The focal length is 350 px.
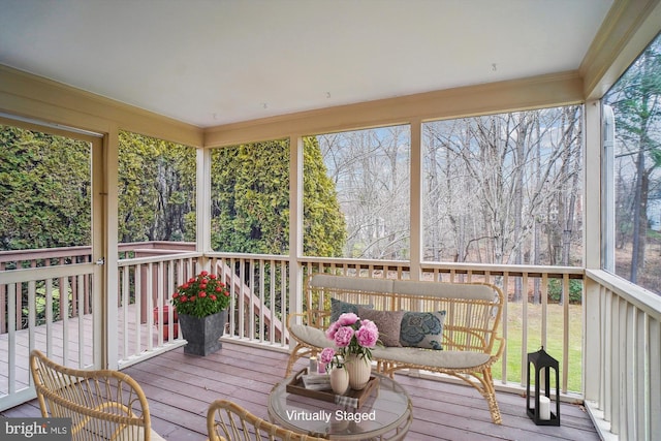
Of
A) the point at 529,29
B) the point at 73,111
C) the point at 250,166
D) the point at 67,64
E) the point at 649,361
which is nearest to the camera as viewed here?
the point at 649,361

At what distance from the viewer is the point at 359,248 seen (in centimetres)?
374

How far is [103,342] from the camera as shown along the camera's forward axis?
332 cm

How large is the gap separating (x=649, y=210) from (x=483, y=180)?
1439 millimetres

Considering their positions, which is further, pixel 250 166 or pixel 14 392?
pixel 250 166

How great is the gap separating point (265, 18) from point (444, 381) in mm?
3182

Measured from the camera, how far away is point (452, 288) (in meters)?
2.93

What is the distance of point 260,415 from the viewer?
254 centimetres

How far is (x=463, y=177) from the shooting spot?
3.27 metres

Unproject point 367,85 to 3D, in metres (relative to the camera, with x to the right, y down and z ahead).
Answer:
(0.32, -1.18, 3.01)

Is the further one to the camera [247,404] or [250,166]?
[250,166]

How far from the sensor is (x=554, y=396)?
2766mm

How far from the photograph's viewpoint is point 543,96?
111 inches

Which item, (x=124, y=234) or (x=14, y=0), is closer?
(x=14, y=0)

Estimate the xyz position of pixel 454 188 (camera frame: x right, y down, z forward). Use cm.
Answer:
(118, -30, 329)

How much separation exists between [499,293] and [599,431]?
1.04 metres

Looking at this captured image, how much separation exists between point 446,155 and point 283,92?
1650mm

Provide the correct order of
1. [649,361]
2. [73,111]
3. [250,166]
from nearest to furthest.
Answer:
[649,361], [73,111], [250,166]

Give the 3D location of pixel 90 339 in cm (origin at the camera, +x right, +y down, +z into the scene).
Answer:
(-252, 124, 363)

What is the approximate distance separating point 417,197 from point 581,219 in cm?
132

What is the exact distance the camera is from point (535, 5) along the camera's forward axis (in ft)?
6.24

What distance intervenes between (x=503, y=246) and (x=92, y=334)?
392 centimetres

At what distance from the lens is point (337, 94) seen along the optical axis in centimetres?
322
